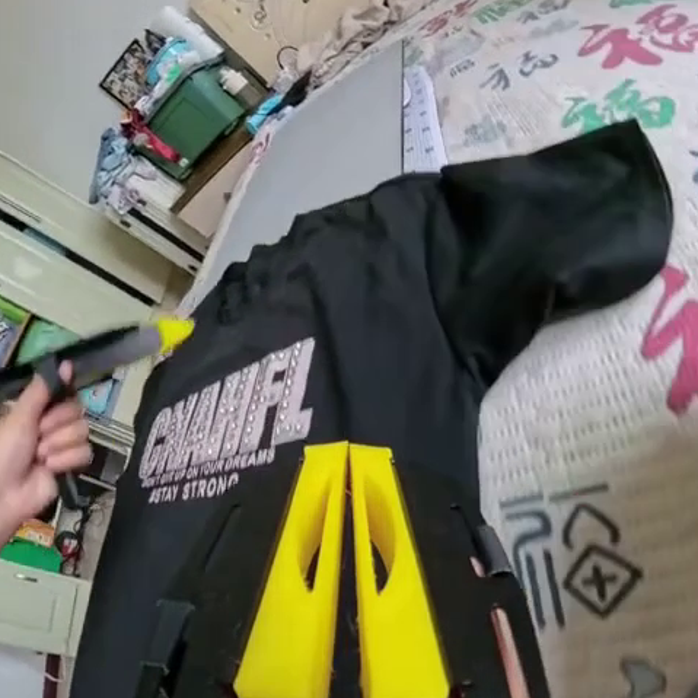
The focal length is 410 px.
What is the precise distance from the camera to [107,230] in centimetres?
256.8

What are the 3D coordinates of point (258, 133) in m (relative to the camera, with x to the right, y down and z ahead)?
(-0.338, -0.850, 1.504)

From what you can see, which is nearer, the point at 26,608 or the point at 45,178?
the point at 26,608

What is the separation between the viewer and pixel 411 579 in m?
0.069

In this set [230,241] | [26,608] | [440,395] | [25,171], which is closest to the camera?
[440,395]

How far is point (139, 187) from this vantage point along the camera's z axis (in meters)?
1.915

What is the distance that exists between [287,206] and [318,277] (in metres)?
0.353

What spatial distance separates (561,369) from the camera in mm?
252

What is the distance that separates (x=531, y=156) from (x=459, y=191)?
0.078 metres

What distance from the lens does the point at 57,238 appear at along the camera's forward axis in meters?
2.283

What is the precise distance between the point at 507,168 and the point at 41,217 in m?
2.918

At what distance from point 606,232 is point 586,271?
0.046m

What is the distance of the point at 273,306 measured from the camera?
538mm

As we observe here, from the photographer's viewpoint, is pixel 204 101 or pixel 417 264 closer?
pixel 417 264

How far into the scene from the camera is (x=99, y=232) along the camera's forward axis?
252.1 centimetres

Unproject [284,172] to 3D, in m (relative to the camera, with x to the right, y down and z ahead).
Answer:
(-0.145, -0.416, 0.931)

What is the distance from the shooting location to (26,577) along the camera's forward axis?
1.525m

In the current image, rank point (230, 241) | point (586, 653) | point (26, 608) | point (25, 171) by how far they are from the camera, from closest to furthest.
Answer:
point (586, 653) < point (230, 241) < point (26, 608) < point (25, 171)

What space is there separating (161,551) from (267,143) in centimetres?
131.0

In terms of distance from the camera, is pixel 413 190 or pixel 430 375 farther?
pixel 413 190

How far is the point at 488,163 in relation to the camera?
0.377 m

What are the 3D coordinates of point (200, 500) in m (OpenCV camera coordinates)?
(-0.172, 0.165, 0.423)

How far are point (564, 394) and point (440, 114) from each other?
1.736 ft
